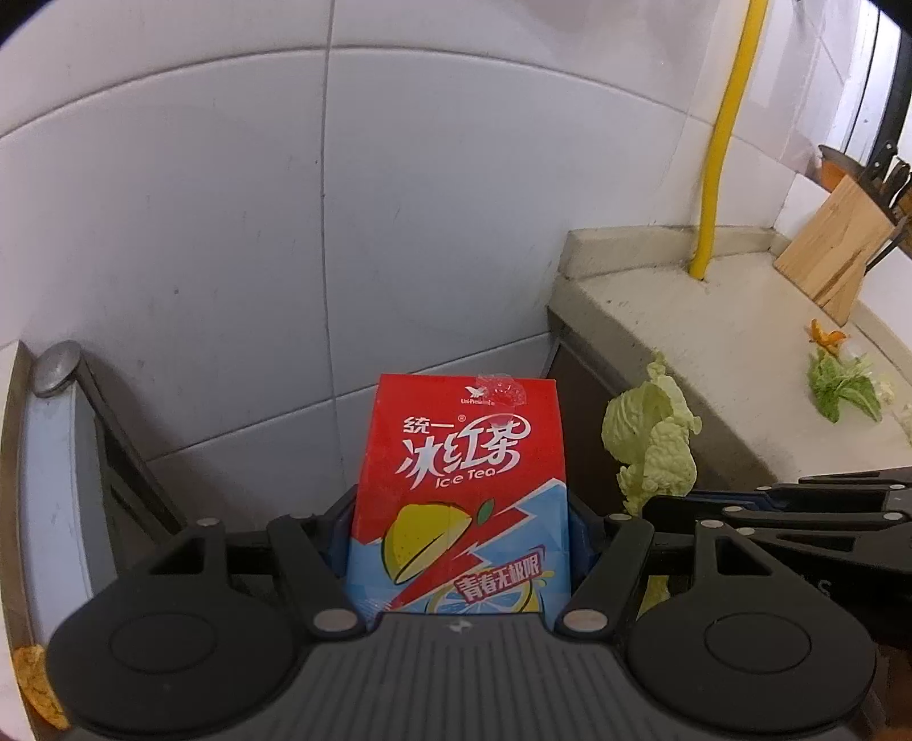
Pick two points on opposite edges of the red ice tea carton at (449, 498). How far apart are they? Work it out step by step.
Actual size ≈ 5.9 cm
Edge pixels: (356, 496), (567, 502)
Apparent size = √((567 - 356)² + (502 - 496)²) = 211 px
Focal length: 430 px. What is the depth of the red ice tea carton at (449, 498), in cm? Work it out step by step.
Distance from the camera = focal length · actual size / apparent size = 430 · 5.9 / 211 = 12.0 cm
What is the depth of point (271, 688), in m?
0.043
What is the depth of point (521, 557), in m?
0.105
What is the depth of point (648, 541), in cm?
8.6
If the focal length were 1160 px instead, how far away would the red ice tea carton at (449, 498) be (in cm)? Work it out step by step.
Distance from the camera = focal length · actual size / apparent size = 1160 · 5.9 / 211 = 32.4 cm
